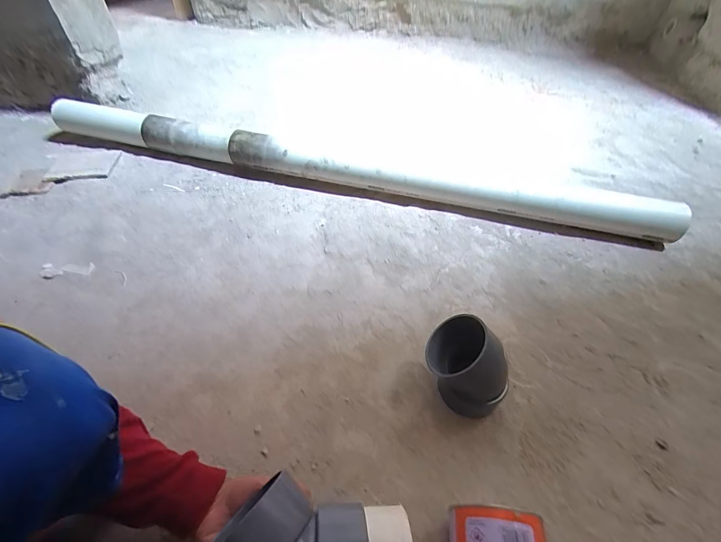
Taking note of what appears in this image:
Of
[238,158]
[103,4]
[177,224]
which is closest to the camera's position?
[177,224]

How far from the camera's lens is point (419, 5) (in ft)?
5.803

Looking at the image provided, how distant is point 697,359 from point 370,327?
564mm

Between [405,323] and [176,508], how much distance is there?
40.9 cm

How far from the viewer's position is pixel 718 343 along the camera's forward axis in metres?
0.618

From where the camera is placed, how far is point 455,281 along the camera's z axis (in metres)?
0.689

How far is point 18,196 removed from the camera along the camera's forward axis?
0.879m

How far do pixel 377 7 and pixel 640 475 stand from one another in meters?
2.375

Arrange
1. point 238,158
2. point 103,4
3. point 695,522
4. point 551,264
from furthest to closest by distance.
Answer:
point 103,4, point 238,158, point 551,264, point 695,522

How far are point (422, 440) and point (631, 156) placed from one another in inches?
45.26

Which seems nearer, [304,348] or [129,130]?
[304,348]

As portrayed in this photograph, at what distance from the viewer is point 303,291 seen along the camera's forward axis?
672 millimetres

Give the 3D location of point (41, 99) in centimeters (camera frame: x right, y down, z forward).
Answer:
(-112.1, -60.3, 120.4)

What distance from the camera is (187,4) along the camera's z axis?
2.135m

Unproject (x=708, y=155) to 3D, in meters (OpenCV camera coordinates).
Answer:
(1.116, -0.371, 1.098)

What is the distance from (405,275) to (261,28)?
77.56 inches

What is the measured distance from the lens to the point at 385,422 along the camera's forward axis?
50.5cm

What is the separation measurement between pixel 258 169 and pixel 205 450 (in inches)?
27.34

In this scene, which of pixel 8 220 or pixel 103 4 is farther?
pixel 103 4

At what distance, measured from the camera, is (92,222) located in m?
0.801

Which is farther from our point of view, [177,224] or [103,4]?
[103,4]

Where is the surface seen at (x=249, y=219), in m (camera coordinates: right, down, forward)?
(-0.267, -0.125, 0.825)

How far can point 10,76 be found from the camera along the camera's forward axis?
1158 millimetres
